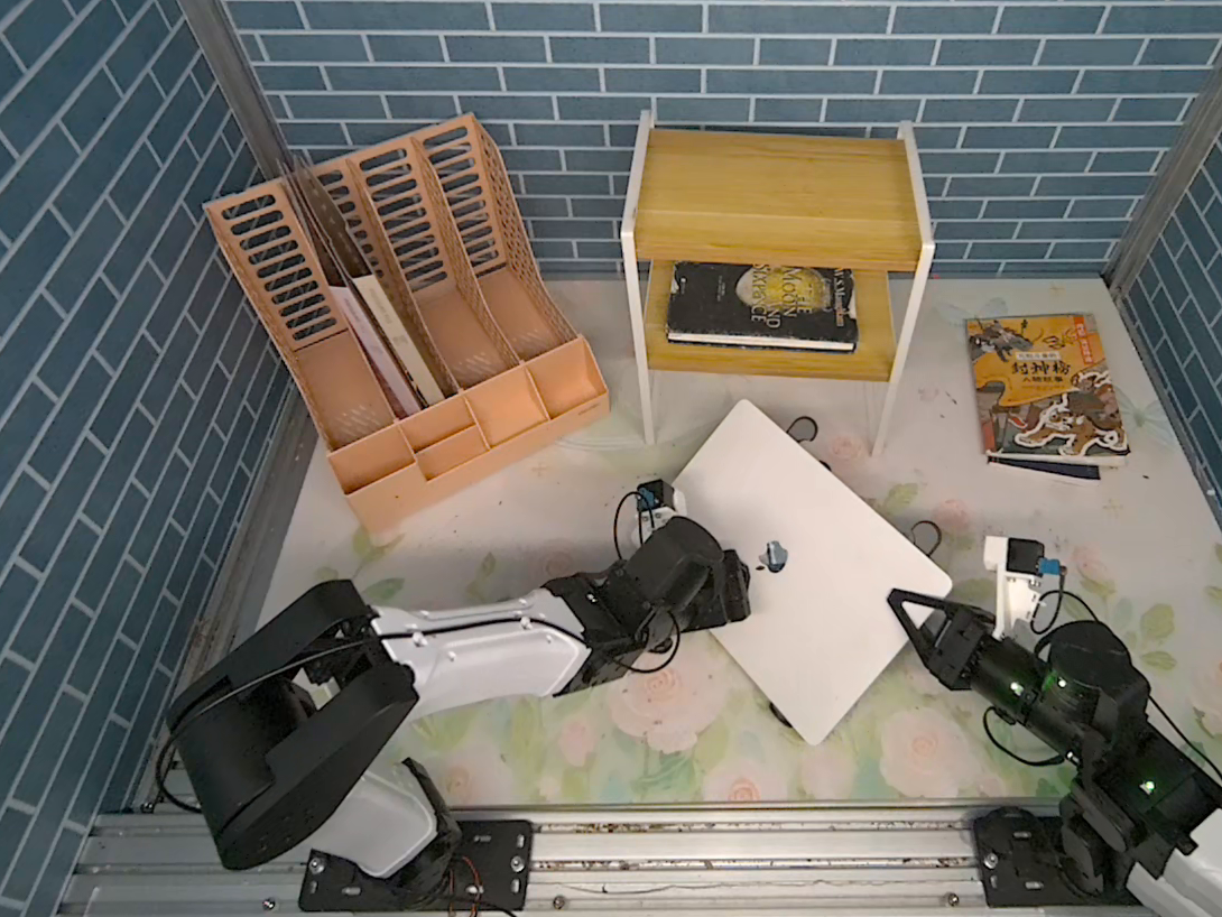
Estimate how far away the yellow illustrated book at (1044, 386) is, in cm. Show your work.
Actual size: about 17.2 cm
Endpoints: (976, 393), (1111, 379)
Size in pixels = sqrt((1111 - 976)^2 + (393 - 379)^2) = 136 px
Focal length: about 830 px
Depth = focal length * actual size / size in pixels = 830 * 17.2 / 136 = 105.0 cm
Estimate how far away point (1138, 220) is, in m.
1.187
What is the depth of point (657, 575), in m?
0.670
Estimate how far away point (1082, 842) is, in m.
0.657
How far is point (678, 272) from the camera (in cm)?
98.3
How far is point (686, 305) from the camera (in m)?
0.963
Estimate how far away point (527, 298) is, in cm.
119.8
